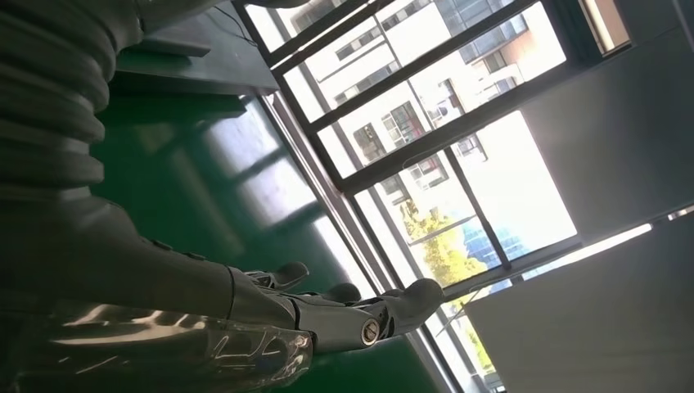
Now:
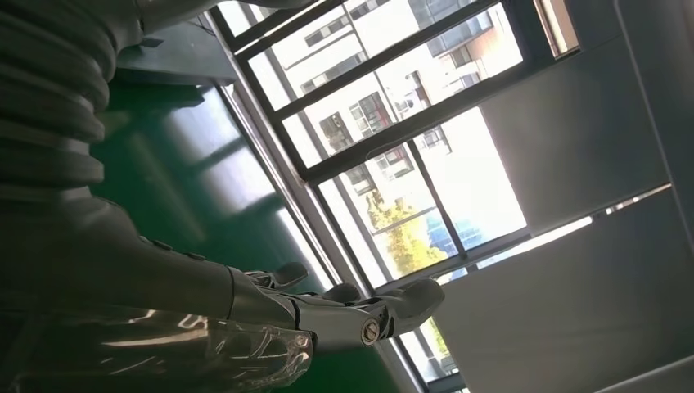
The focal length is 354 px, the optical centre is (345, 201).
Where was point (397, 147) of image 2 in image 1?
[431, 156]
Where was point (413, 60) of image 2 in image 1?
[445, 68]
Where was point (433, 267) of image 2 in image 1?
[474, 278]
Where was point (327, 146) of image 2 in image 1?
[362, 157]
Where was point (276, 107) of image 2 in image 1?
[310, 119]
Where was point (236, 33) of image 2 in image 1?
[271, 49]
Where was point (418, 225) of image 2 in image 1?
[455, 235]
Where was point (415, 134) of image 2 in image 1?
[450, 142]
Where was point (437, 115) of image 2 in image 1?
[472, 122]
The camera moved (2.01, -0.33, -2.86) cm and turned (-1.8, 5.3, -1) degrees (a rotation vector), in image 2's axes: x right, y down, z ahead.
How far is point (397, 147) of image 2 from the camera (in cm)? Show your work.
Match in image 1: (431, 156)
Lens distortion: small
Without the rotation = (431, 156) rotated by (1.8, -5.3, 1) degrees = (398, 147)
Parallax in x = 398 − 397 = 1 px, too small to triangulate
Depth by eye ≈ 337.2 cm
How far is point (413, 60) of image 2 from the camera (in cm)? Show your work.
Match in image 1: (445, 68)
Lens distortion: small
Without the rotation = (445, 68) rotated by (1.8, -5.3, 1) degrees = (414, 60)
Parallax in x = 414 − 413 = 1 px, too small to triangulate
Depth by eye ≈ 313.0 cm
